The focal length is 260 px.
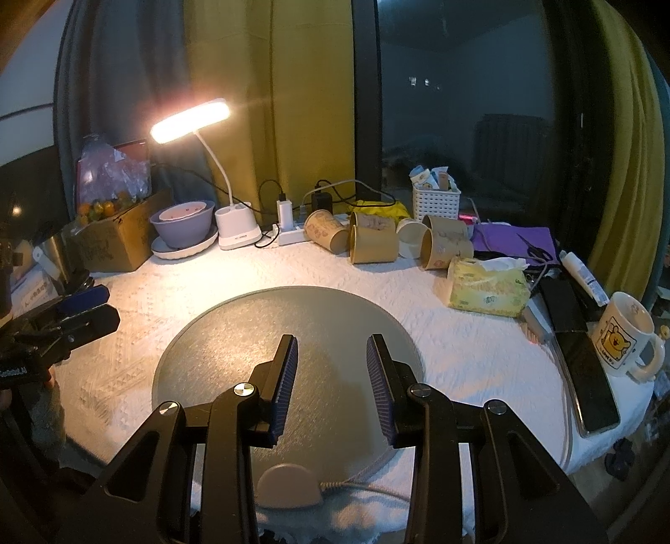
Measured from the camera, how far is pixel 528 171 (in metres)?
0.679

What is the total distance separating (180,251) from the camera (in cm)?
48.2

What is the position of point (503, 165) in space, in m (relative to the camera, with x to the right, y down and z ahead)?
(0.569, -0.363, 0.656)

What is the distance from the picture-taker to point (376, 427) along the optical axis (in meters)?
0.202

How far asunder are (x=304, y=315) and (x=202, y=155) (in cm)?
45.8

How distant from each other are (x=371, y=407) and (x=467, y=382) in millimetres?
110

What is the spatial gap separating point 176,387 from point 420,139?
0.722 metres

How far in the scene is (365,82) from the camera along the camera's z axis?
0.480 m

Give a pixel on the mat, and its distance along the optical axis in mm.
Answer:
(234,335), 315 mm

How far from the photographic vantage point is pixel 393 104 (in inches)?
20.69

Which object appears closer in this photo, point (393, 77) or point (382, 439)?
point (382, 439)

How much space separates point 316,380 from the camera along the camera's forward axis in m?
0.253

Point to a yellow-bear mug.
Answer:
(623, 335)

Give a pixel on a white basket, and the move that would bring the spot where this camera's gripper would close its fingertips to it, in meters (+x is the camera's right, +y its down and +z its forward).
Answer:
(435, 201), offset (0.213, -0.188, 0.357)

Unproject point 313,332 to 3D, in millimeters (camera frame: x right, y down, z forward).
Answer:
(-23, 72, 315)

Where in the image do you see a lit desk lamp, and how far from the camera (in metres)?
(234, 230), 0.568 metres

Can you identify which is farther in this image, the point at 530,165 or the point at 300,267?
the point at 530,165

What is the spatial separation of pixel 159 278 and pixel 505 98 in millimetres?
1075

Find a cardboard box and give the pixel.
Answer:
(113,242)

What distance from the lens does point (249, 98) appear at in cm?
43.2

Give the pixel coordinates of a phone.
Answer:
[586,376]

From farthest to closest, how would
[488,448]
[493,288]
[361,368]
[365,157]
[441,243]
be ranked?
[365,157], [441,243], [493,288], [361,368], [488,448]

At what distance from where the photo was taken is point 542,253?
386mm
